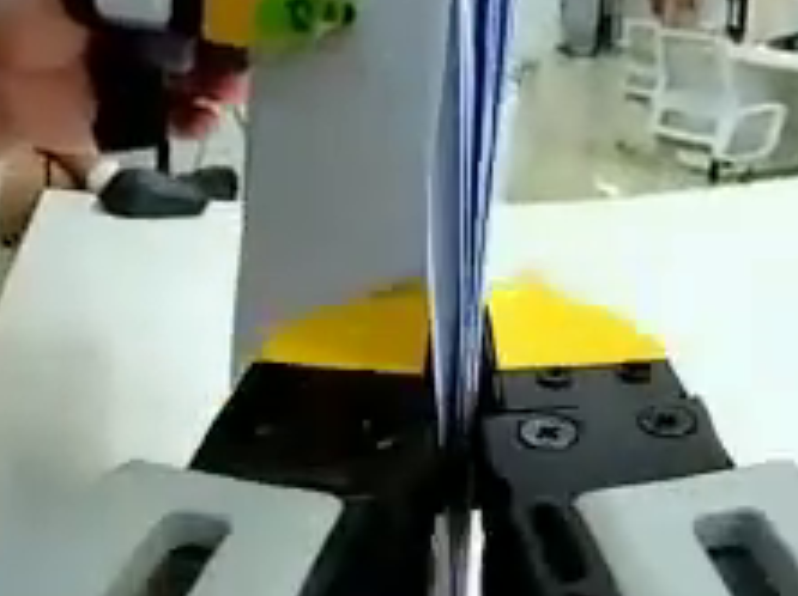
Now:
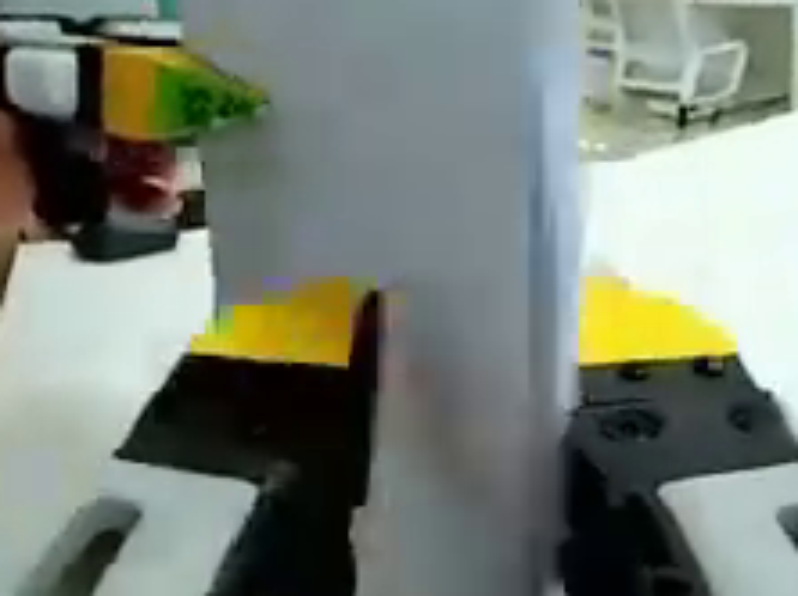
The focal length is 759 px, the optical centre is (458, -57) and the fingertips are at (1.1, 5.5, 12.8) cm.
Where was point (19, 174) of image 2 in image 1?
[82, 92]
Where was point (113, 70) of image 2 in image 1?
out of view
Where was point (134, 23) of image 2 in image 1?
out of view
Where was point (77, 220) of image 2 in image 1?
[131, 148]
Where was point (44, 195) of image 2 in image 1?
[104, 116]
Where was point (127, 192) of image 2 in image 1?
[181, 120]
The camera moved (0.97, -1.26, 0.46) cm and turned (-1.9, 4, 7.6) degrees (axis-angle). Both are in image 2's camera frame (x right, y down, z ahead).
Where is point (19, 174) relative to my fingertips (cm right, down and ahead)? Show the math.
Match in image 1: (82, 92)
Lens distortion: too large to triangulate
Depth ≈ 27.3 cm
Right of the camera ≈ -18.7 cm
Down from the camera ≈ 9.8 cm
Offset = (right, down, depth) − fingertips = (-18.7, 9.8, 27.3) − (1.1, 5.5, 12.8) = (-19.8, 4.3, 14.5) cm
Between the fingers? no
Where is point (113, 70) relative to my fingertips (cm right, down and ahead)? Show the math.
Match in image 1: out of view, so can't triangulate
Depth ≈ 21.8 cm
Right of the camera ≈ -10.8 cm
Down from the camera ≈ 4.0 cm
Offset = (right, down, depth) − fingertips = (-10.8, 4.0, 21.8) − (1.1, 5.5, 12.8) = (-11.9, -1.5, 9.0) cm
Between the fingers? no
